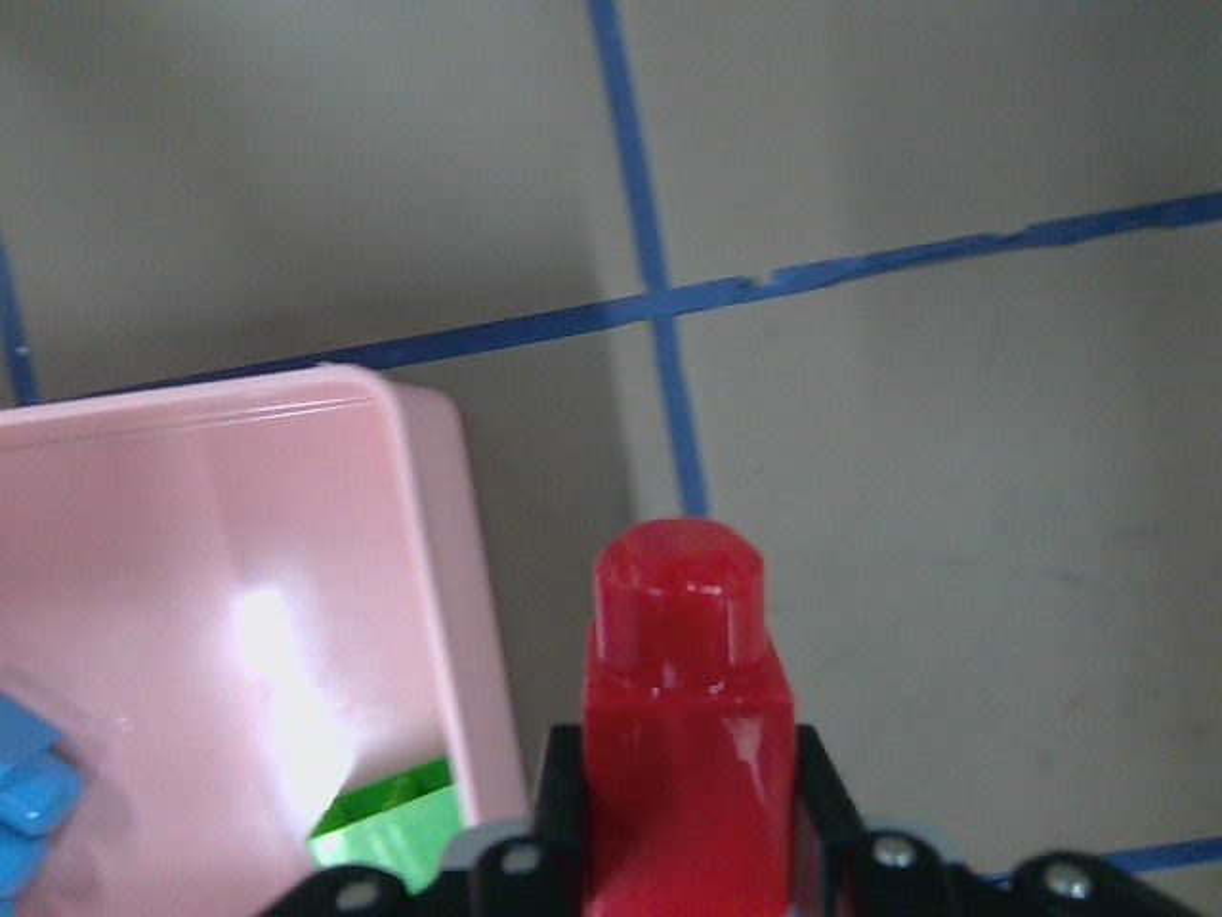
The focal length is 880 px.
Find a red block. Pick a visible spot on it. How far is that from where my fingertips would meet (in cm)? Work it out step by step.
Where the fingertips would meet: pixel (682, 784), depth ≈ 16.0 cm
Red block: pixel (690, 698), depth ≈ 13.0 cm
Forward = object depth - fingertip depth = 13.0 - 16.0 = -3.0 cm
Right of the fingertips ≈ -0.1 cm
Down from the fingertips ≈ -2.4 cm
Distance = sqrt(forward^2 + right^2 + down^2) = sqrt((-3.0)^2 + (-0.1)^2 + (-2.4)^2) = 3.8 cm
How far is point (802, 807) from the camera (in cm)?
13.2
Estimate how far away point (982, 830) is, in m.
0.337
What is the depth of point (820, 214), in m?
0.312
